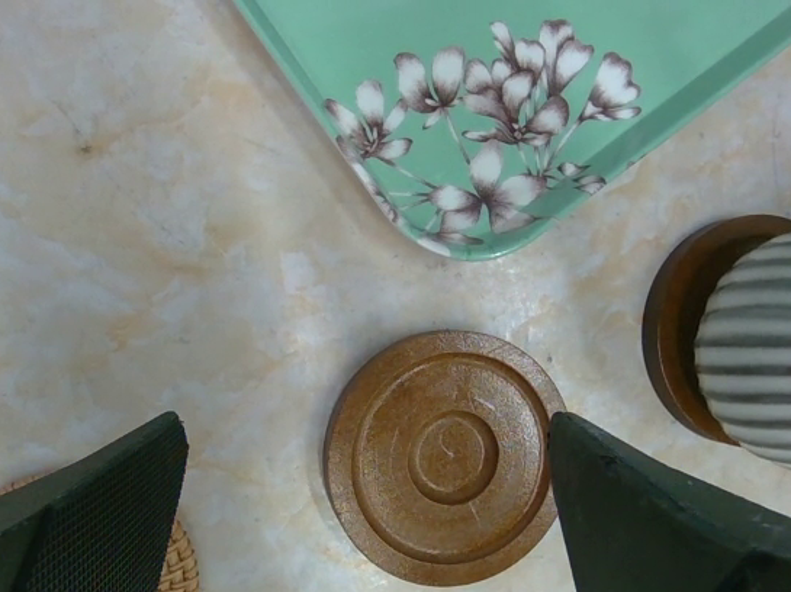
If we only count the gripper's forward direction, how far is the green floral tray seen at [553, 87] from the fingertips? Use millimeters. around 181 mm
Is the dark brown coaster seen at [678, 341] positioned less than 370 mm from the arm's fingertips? yes
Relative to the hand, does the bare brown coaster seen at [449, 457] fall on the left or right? right
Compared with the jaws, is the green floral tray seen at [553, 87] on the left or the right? right
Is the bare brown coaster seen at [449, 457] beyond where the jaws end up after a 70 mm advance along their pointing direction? no
